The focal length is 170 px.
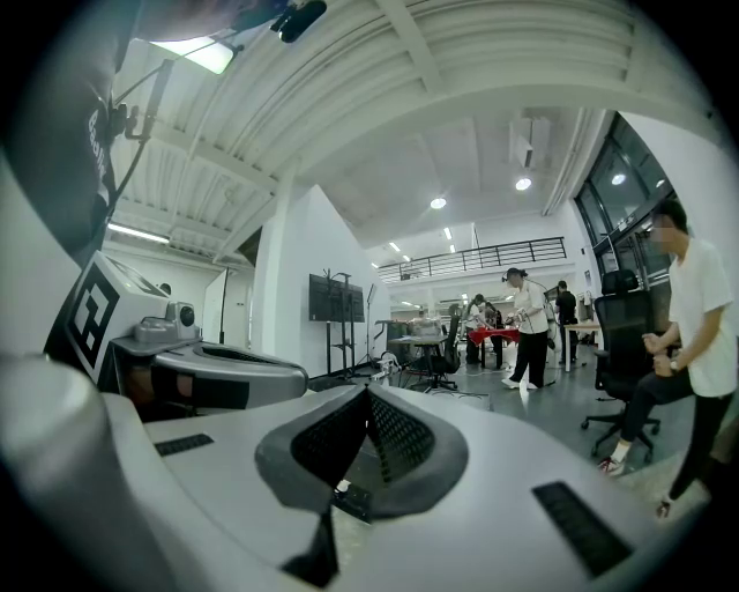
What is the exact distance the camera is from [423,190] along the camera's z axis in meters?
5.20

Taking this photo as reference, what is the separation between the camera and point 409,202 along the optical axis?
19.038 ft

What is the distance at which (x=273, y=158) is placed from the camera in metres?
1.38

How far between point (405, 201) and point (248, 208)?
5.34 m

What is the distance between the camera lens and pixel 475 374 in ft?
8.80

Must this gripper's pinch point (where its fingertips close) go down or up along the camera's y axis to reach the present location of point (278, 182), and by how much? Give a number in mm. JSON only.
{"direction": "up", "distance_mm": 1419}

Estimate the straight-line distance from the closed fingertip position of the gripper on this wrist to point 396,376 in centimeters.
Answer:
313.1

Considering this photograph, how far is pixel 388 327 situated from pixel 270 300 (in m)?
2.62

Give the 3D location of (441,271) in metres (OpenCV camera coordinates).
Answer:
(2.883, -1.175, 6.527)

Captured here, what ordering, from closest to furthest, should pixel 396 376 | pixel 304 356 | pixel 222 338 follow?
pixel 222 338 → pixel 304 356 → pixel 396 376

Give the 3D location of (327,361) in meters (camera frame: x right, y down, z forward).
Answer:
(-0.570, 0.837, 2.322)

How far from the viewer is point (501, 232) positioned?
5.25 metres

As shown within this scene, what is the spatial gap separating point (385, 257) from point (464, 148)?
528.0 centimetres

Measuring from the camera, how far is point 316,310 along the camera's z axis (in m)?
2.43

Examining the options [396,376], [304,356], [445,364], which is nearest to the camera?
[445,364]

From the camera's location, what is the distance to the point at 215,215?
2042 mm

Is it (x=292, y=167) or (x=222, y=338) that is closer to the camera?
(x=222, y=338)

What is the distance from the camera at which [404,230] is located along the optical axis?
22.337 ft

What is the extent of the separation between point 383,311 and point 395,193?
160.77 inches

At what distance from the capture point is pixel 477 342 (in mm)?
2923

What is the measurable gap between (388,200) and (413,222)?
1.48m

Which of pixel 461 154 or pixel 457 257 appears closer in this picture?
pixel 461 154

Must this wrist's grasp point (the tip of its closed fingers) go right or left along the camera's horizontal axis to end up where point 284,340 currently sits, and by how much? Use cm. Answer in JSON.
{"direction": "left", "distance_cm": 65.1}

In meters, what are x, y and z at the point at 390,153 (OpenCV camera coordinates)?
(0.612, -4.036, 3.918)

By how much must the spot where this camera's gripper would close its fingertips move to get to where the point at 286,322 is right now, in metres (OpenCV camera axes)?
(-0.642, 0.114, 1.207)

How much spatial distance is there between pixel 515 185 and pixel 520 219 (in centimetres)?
126.4

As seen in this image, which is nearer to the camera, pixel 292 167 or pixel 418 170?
pixel 292 167
